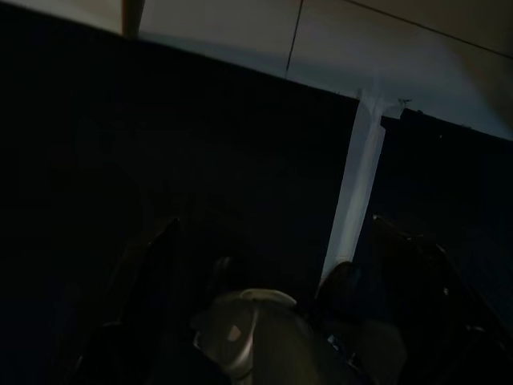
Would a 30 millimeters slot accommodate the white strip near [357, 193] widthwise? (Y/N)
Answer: N
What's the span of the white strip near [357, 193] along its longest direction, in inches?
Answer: 15.1 inches
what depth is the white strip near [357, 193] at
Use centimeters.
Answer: 68.9 centimeters
